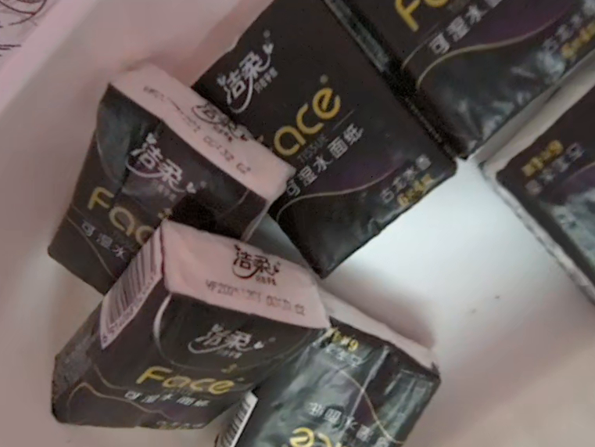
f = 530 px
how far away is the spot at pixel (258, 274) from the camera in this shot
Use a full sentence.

The z-distance from the camera to the spot at pixel (258, 274) is 12.6 centimeters.

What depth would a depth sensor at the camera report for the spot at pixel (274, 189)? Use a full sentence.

Seen from the camera, the spot at pixel (274, 189) lies at a depth of 12.6 centimeters.

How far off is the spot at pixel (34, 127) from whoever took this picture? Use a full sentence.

In this image, the depth of the spot at pixel (34, 127) is roughly 11.7 centimeters.

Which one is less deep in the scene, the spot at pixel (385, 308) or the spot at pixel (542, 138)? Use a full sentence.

Between the spot at pixel (385, 308) and the spot at pixel (542, 138), the one that comes first in depth is the spot at pixel (542, 138).

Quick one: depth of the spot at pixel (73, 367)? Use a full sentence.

The distance from the camera to the spot at pixel (73, 367) is 13.6 centimeters.

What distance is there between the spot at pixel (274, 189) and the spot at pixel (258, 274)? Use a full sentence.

Taking depth into account, the spot at pixel (274, 189) and the spot at pixel (258, 274) are 1.9 centimeters apart.

